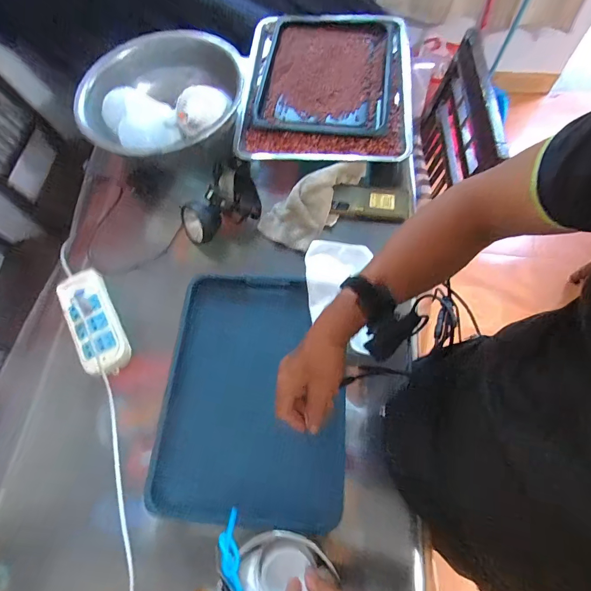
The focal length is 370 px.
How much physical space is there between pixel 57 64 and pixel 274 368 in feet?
4.65

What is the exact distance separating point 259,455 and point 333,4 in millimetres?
1658

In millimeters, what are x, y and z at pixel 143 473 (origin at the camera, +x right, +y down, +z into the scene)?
(-265, 310, 638)

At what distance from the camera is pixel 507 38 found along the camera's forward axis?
63.21 inches

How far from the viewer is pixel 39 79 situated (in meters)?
1.33

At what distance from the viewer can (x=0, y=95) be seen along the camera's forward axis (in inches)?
45.33

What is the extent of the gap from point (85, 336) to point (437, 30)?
6.112 ft

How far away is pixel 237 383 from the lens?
2.169ft

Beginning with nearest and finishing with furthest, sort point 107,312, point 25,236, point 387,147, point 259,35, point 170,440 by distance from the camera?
point 170,440, point 107,312, point 387,147, point 259,35, point 25,236

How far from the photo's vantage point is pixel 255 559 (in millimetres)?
481

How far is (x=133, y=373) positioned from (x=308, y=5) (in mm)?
1529

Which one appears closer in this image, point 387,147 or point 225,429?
point 225,429

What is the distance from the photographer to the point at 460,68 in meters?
0.73

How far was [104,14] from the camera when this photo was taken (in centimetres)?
116.0

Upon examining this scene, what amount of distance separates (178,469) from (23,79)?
1469 millimetres

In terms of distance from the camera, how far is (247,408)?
2.131ft

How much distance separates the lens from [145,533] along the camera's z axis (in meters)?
0.57

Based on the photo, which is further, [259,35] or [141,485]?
[259,35]

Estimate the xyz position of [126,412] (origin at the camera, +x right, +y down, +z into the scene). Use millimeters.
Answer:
(-318, 219, 688)

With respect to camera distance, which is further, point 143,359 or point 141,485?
point 143,359

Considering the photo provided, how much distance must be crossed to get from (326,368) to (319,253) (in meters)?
0.31

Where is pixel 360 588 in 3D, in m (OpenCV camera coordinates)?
(0.108, 0.489, 0.611)

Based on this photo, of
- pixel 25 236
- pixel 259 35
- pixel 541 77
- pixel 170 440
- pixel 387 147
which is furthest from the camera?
pixel 541 77
